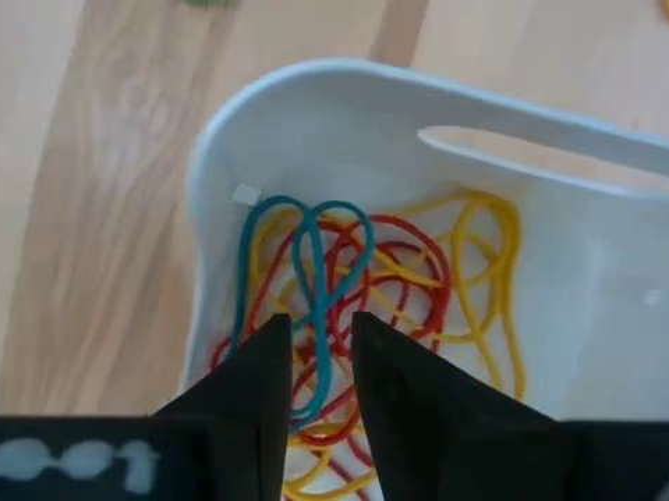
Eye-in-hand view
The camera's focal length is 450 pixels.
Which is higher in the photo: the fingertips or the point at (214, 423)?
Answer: The fingertips
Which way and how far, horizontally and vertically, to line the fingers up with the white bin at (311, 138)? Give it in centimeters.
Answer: Left 0.2 cm and up 4.2 cm
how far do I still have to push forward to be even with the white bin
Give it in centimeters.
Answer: Roughly 4.6 cm
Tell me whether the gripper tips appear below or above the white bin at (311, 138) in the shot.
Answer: Below
